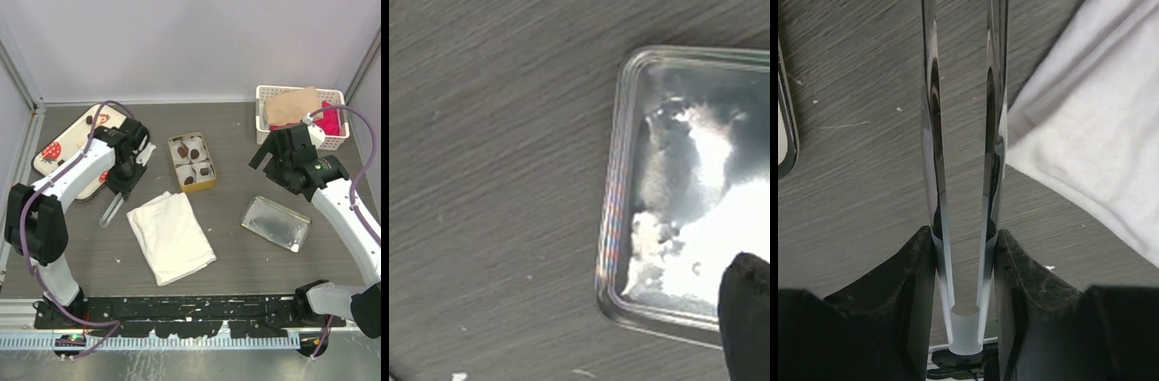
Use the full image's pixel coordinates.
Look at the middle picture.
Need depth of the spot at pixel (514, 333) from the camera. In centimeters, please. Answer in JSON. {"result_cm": 37.0}
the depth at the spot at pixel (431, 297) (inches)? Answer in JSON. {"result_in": 14.9}
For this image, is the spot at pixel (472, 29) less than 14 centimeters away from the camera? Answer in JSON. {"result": false}
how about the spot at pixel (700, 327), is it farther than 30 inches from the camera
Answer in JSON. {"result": false}
